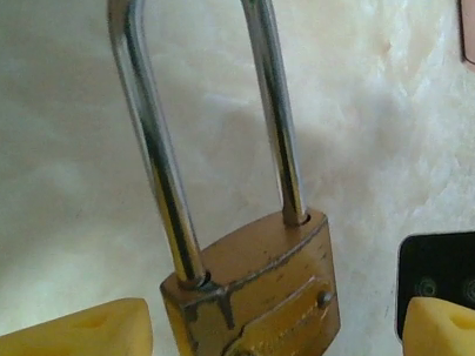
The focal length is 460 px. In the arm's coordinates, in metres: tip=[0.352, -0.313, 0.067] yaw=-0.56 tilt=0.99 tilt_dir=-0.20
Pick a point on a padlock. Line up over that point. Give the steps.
Padlock: at (258, 321)
Going straight down, the gripper lands at: (277, 322)
Gap right in the picture: about -0.014 m
Gap up in the picture: about 0.010 m
Picture right, in the arm's axes = (cos(yaw), sin(yaw)) = (cos(-0.56), sin(-0.56)) = (0.847, -0.531)
Picture up, in the arm's axes = (-sin(yaw), cos(yaw)) = (0.531, 0.847)
Move = gap right * picture right + gap up * picture up = -0.014 * (0.847, -0.531) + 0.010 * (0.531, 0.847) = (-0.007, 0.016) m
New position = tip + move = (0.352, -0.313) + (-0.007, 0.016) = (0.345, -0.297) m
Length of the move = sqrt((-0.007)^2 + 0.016^2) = 0.017 m
Lined up to begin with (within 0.02 m)? 0.017 < 0.02, so yes
